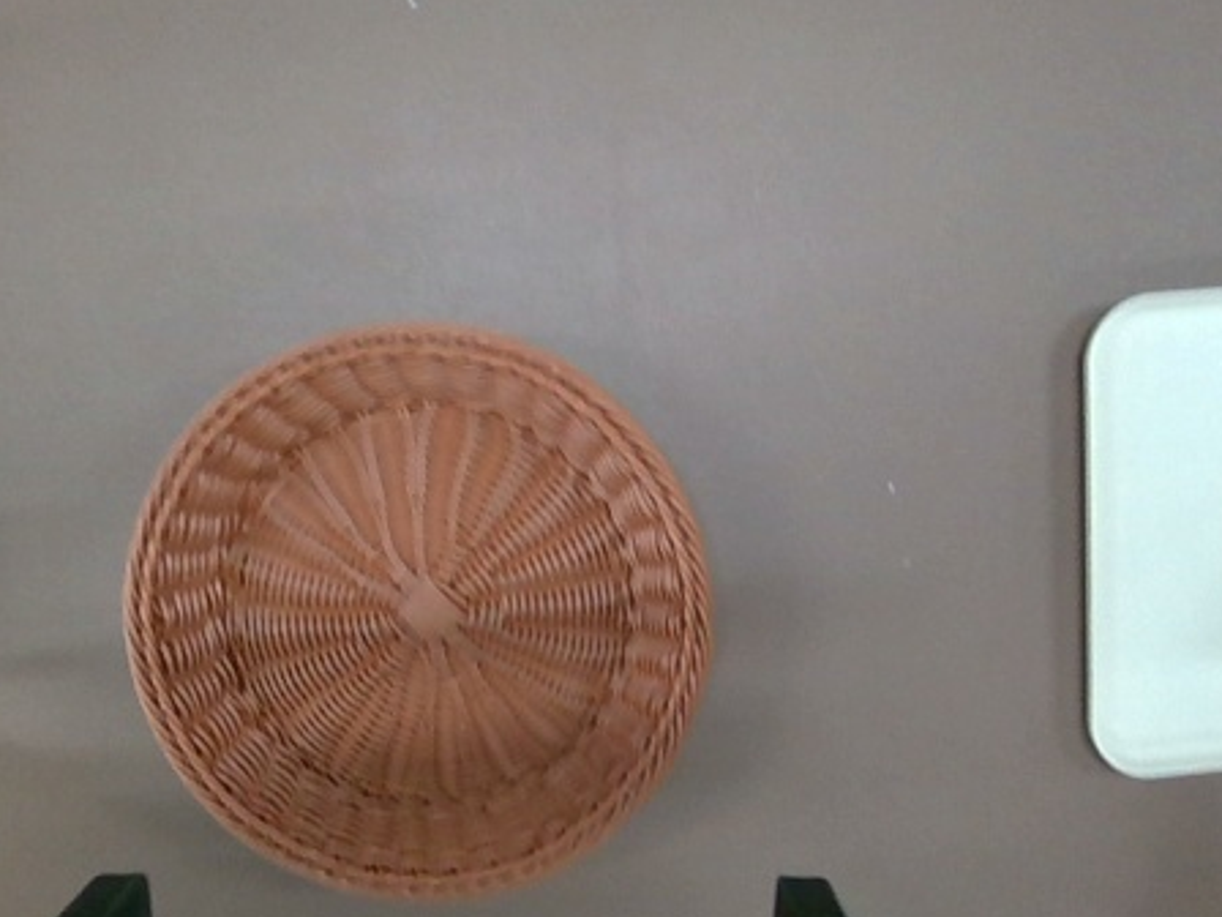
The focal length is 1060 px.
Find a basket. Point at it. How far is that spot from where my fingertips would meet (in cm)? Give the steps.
Where the fingertips would meet: at (471, 893), depth: about 16.3 cm
Basket: at (418, 609), depth: about 56.8 cm
Forward = object depth - fingertip depth = 56.8 - 16.3 = 40.5 cm
Right of the fingertips: about -5.8 cm
Down from the fingertips: about -2.3 cm
Straight-line distance = sqrt(forward^2 + right^2 + down^2) = sqrt(40.5^2 + (-5.8)^2 + (-2.3)^2) = 41.0 cm
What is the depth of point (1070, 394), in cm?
57.1
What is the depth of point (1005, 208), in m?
0.556
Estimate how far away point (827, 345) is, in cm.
56.6
